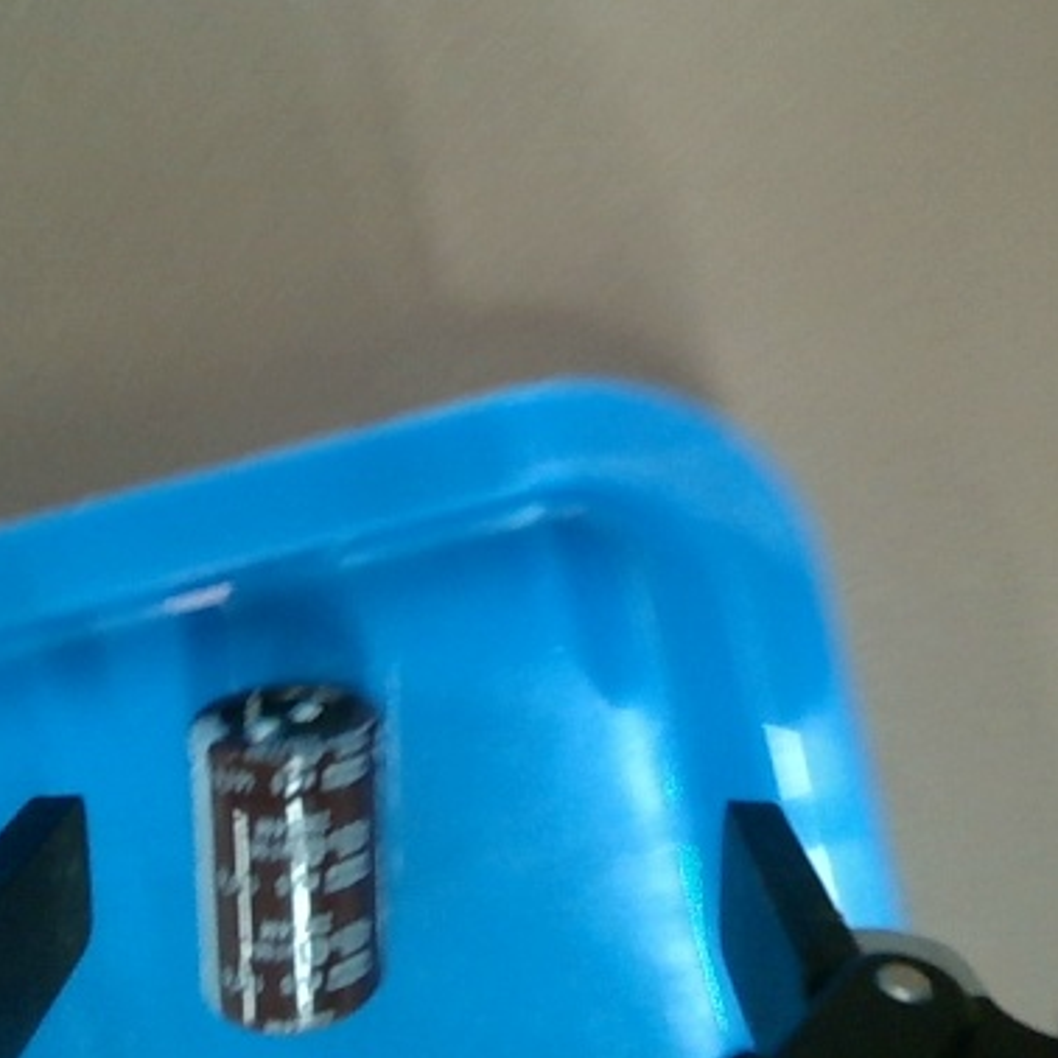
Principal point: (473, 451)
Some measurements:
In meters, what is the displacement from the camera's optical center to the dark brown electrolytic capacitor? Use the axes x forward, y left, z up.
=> (0.157, 0.028, -0.059)
